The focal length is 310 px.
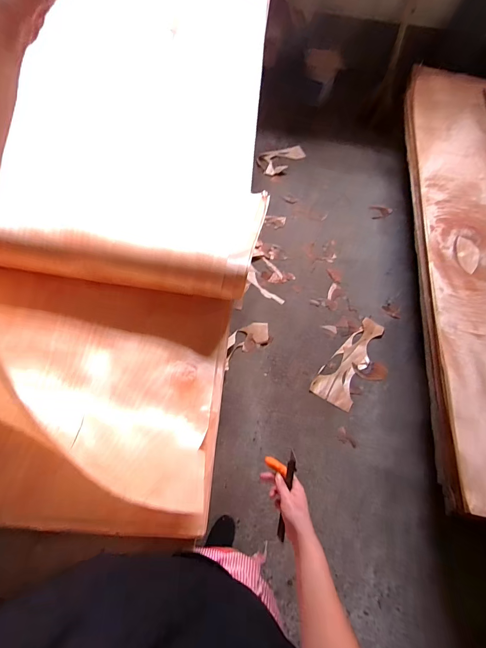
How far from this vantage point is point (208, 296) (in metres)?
0.73

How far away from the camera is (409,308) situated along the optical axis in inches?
72.07

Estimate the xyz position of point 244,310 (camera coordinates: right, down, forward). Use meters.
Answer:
(0.009, -0.071, 1.691)

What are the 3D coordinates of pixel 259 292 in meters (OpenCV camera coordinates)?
(0.095, -0.177, 1.750)

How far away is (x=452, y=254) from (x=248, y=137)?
105.7 cm

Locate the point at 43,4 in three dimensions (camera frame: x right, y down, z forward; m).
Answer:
(-0.142, -0.227, 0.236)

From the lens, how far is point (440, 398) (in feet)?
3.67

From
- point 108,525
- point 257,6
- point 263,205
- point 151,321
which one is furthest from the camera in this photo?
point 257,6

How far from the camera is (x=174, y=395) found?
27.35 inches

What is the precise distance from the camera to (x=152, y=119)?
102.3cm

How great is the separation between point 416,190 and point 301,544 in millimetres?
1816

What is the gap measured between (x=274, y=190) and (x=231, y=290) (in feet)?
5.46

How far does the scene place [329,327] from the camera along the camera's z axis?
162.8cm

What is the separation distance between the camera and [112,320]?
751mm

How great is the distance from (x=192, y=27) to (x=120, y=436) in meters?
1.75

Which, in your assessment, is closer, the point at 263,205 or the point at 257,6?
the point at 263,205

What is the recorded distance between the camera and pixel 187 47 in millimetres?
1391

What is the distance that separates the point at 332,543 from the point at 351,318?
1.04 m

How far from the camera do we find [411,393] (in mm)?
1525

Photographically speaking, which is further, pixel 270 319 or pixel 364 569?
pixel 270 319

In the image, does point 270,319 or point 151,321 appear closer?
point 151,321

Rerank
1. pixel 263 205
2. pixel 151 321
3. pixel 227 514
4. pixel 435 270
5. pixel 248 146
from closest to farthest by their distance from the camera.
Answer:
pixel 151 321, pixel 263 205, pixel 248 146, pixel 227 514, pixel 435 270

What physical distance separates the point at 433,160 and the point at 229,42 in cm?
119.4
